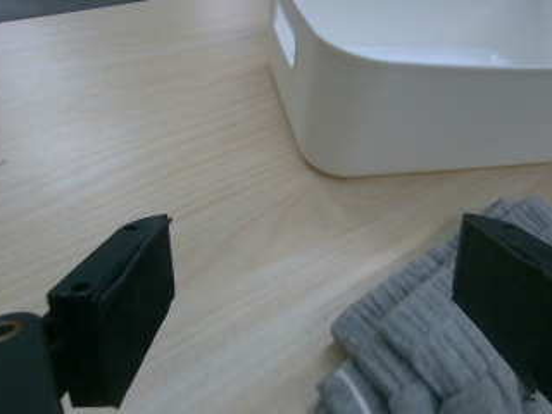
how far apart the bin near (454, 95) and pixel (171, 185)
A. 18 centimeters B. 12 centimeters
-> A
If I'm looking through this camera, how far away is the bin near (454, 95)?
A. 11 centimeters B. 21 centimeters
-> B
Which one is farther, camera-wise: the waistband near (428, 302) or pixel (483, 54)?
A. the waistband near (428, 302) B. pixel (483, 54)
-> B
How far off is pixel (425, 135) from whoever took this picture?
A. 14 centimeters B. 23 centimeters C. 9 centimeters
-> B
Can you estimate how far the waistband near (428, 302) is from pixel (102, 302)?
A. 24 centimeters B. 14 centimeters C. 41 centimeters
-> B
